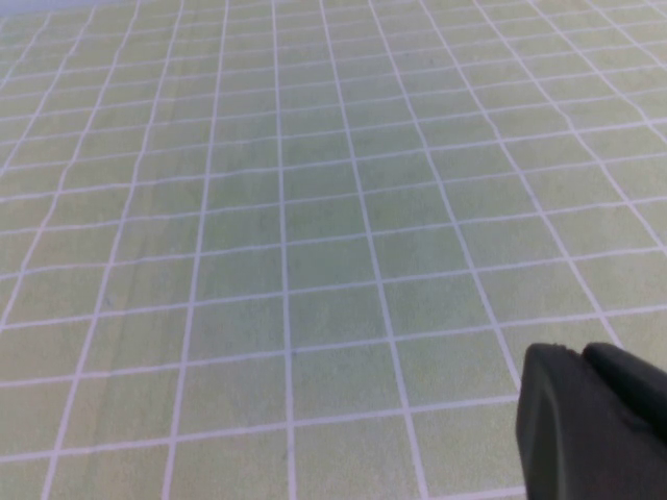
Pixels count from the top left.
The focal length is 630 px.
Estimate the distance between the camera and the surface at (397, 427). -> Approx. 25.7 centimetres.
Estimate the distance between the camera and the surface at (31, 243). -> Approx. 37.8 centimetres.
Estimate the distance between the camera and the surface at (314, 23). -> Approx. 60.6 centimetres.
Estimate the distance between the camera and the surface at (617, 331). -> Approx. 28.6 centimetres.
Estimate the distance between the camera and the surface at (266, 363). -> Approx. 29.0 centimetres.
